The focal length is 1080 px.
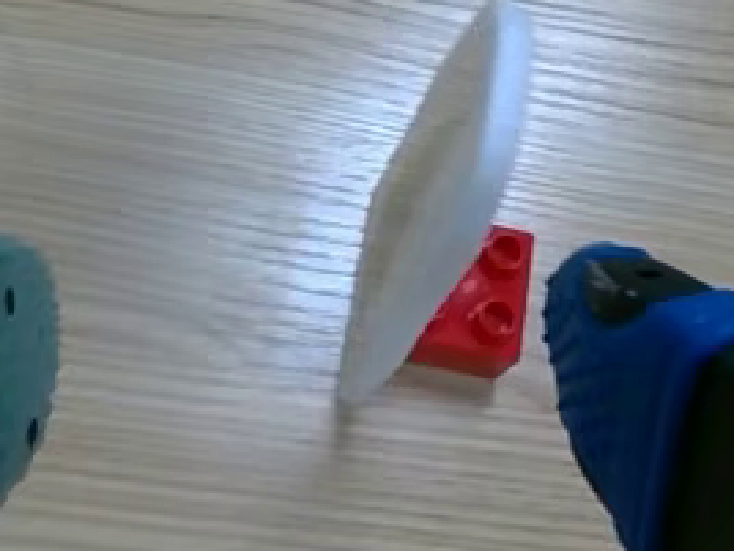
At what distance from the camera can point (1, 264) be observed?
0.126 metres

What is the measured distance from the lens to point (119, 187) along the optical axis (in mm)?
271

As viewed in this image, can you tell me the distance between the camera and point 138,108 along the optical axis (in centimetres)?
27.9

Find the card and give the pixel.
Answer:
[439, 187]

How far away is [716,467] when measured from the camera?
104mm

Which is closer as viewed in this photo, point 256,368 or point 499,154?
point 499,154

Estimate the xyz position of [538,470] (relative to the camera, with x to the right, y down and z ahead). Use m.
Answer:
(0.042, 0.048, 0.264)

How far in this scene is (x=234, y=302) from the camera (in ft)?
0.874

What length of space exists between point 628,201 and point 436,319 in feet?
0.243

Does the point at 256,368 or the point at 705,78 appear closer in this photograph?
the point at 256,368

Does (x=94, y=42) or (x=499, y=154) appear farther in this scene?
(x=94, y=42)

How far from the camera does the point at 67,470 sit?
249 mm

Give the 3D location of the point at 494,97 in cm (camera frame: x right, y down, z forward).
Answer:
(1.9, -2.7, 16.1)

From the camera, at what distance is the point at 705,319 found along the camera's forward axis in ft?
0.347

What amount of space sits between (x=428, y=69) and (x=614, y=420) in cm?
18.9

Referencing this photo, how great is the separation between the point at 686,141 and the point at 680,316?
203mm

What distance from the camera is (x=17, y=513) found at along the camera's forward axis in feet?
0.803

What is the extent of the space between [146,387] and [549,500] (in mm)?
101
